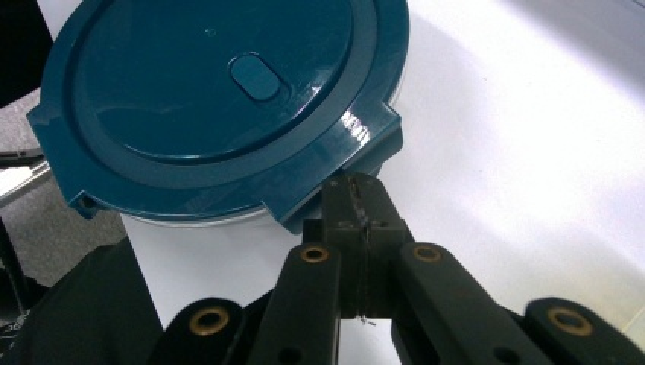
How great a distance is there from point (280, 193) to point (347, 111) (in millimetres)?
29

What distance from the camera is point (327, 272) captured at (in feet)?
0.21

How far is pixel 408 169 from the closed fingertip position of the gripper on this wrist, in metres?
0.07

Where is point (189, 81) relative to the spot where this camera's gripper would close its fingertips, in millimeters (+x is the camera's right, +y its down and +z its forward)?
(-57, -43, 7)

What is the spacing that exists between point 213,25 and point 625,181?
0.618ft

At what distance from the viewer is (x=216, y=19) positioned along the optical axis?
116 mm

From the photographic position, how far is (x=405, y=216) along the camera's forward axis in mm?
159

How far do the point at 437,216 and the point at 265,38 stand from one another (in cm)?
10.9

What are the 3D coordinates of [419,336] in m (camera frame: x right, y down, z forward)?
(0.018, 0.029, 0.062)

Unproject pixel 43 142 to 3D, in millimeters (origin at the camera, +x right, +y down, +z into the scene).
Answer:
(-103, -15, 121)

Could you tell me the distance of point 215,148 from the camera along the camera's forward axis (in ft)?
0.36

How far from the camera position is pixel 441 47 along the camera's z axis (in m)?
0.19

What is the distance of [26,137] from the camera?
110.3 cm

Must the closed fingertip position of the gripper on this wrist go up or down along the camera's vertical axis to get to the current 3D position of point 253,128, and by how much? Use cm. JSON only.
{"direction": "up", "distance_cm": 2.4}

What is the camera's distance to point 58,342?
22.4cm

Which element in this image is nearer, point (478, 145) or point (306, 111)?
point (306, 111)

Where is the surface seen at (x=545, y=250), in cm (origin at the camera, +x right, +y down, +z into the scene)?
(9.8, 3.0, 14.5)

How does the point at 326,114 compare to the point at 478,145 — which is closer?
the point at 326,114

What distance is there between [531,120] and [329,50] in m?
0.13

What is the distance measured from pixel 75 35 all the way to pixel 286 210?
12.7 centimetres

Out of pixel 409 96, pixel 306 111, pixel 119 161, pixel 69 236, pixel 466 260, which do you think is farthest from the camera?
pixel 69 236

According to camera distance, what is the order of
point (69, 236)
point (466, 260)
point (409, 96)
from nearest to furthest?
1. point (466, 260)
2. point (409, 96)
3. point (69, 236)

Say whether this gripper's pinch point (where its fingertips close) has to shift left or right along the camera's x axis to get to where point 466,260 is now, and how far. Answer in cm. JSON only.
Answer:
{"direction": "right", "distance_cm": 5.6}

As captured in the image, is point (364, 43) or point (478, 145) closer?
point (364, 43)

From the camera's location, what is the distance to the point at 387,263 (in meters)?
0.07

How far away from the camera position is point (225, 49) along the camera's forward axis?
4.15 inches

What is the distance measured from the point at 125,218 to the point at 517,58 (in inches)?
9.18
